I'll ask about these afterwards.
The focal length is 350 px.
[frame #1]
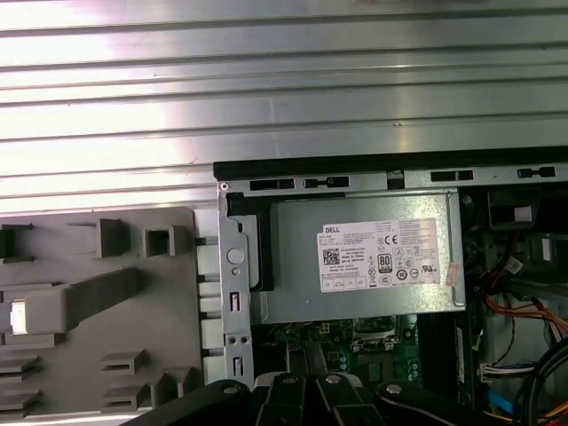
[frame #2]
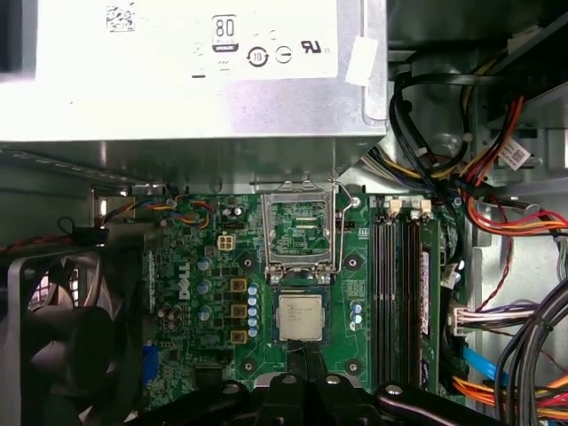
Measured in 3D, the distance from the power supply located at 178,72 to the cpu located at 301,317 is 186 mm.
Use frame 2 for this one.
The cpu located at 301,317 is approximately 34 mm in width.
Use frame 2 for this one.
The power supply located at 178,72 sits 112 mm from the camera.
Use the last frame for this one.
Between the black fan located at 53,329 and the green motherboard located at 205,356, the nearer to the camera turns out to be the black fan.
